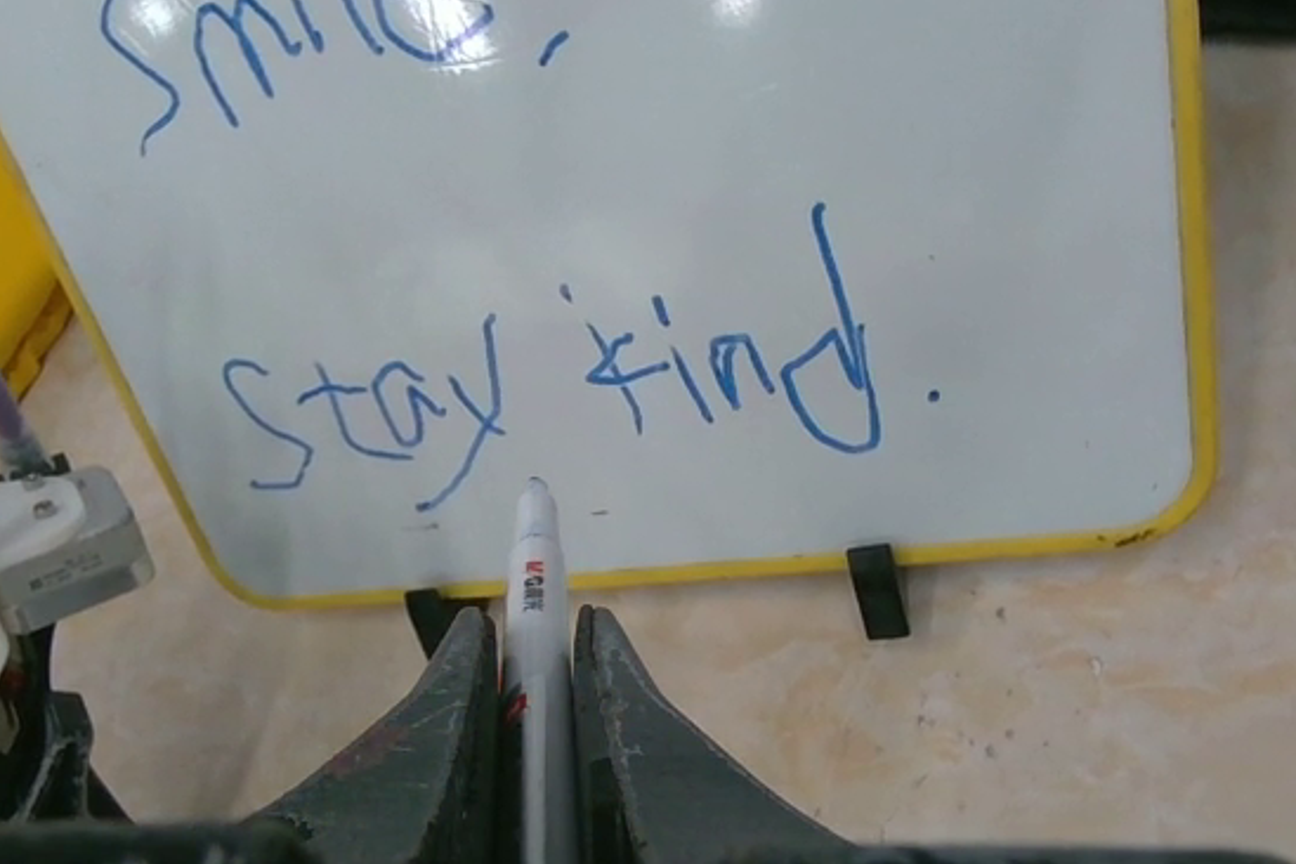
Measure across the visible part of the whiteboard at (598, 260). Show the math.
Physical size ~ 34.8 cm
Edge pixels: (62, 260), (1202, 260)
Apparent size = 1202 - 62 = 1140 px
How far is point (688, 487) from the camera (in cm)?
31.8
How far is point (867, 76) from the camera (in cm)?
24.6
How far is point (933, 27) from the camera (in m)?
0.24
